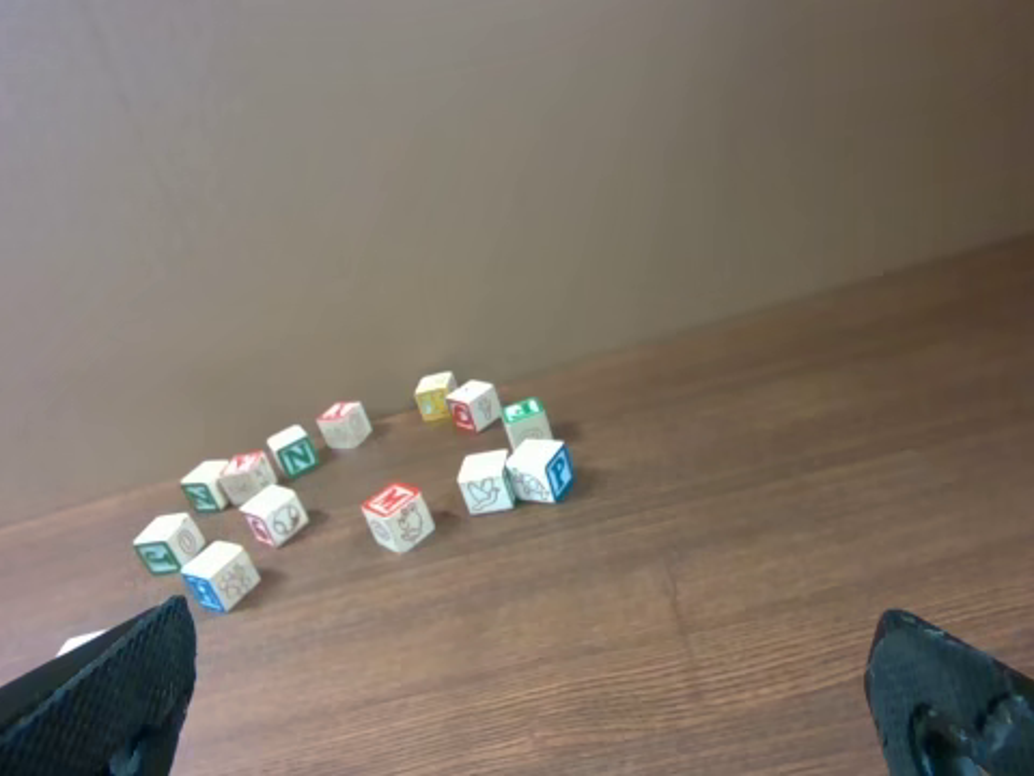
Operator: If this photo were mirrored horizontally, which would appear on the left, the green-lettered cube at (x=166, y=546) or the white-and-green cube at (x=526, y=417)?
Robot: the white-and-green cube
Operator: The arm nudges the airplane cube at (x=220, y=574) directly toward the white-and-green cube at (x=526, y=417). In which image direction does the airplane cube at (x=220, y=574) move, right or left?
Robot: right
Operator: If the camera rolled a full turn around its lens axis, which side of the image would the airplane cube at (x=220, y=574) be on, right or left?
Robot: left
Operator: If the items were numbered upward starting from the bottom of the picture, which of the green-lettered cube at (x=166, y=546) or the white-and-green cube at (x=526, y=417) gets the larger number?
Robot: the white-and-green cube
